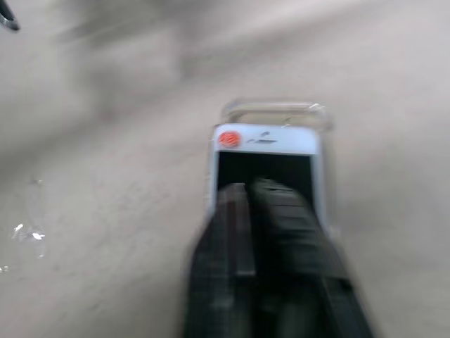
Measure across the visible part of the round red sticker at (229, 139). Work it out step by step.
Actual span ≈ 1.0 cm
Endpoints: (219, 139), (240, 139)
Span in the image = 240 − 219 = 21 px
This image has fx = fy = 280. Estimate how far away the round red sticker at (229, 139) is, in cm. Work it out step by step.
Distance from the camera = focal length × actual span / span in the image = 280 × 1.0 / 21 = 13.3 cm
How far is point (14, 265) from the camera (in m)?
0.133
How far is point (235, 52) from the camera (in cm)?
17.7
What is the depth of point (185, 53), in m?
0.175
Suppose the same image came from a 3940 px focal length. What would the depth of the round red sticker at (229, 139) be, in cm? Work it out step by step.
Distance from the camera = focal length × actual span / span in the image = 3940 × 1.0 / 21 = 187.6 cm
